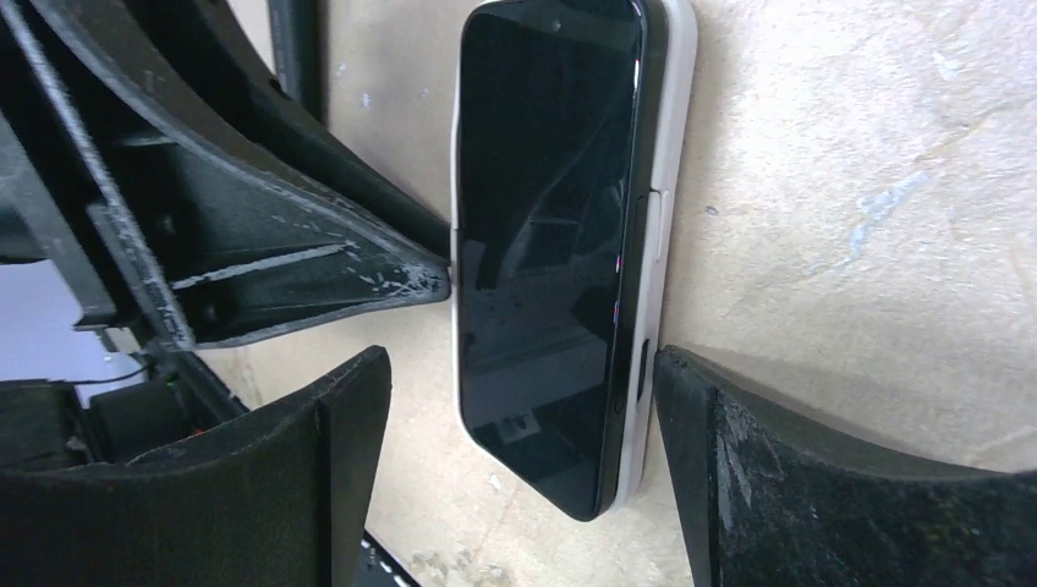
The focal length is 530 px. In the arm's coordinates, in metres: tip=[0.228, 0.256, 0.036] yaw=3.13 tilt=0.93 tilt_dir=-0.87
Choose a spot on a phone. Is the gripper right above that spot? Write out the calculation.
Phone: pixel (574, 66)
Spot straight below the gripper: (545, 347)
Gap right in the image: about 0.013 m
Gap up in the image: about 0.075 m
Image right, in the arm's axes = (cos(yaw), sin(yaw)) = (cos(3.13), sin(3.13)) = (-1.000, 0.012)
Image up, in the arm's axes = (-sin(yaw), cos(yaw)) = (-0.012, -1.000)
Move = gap right * image right + gap up * image up = 0.013 * (-1.000, 0.012) + 0.075 * (-0.012, -1.000) = (-0.014, -0.075) m
Goal = tip + move = (0.228, 0.256) + (-0.014, -0.075) = (0.214, 0.181) m
Length of the move = sqrt((-0.014)^2 + (-0.075)^2) = 0.076 m
Lined up (within 0.02 m)? 0.076 >= 0.02, so no
